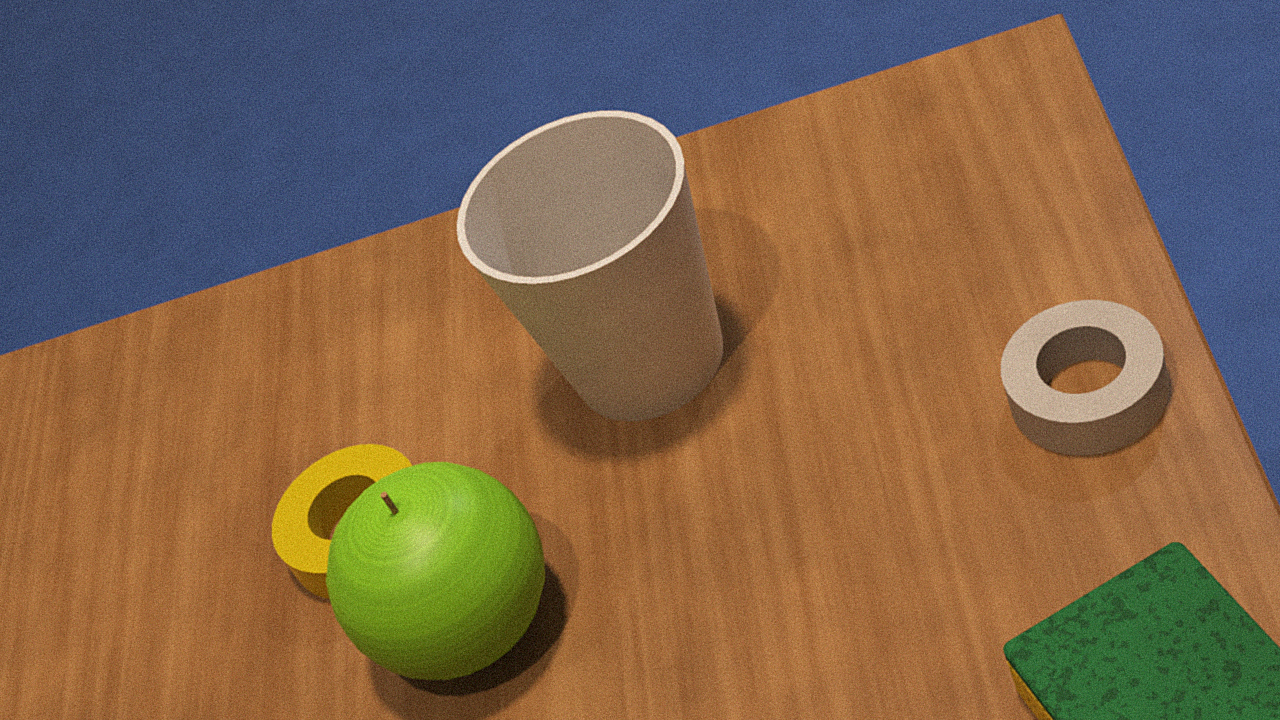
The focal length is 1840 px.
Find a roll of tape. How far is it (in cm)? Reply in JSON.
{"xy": [1096, 410], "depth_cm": 64.7}
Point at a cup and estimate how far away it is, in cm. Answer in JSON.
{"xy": [577, 217], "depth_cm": 74.7}
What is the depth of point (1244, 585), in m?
0.606
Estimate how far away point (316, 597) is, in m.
0.734
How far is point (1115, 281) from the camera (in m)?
0.708
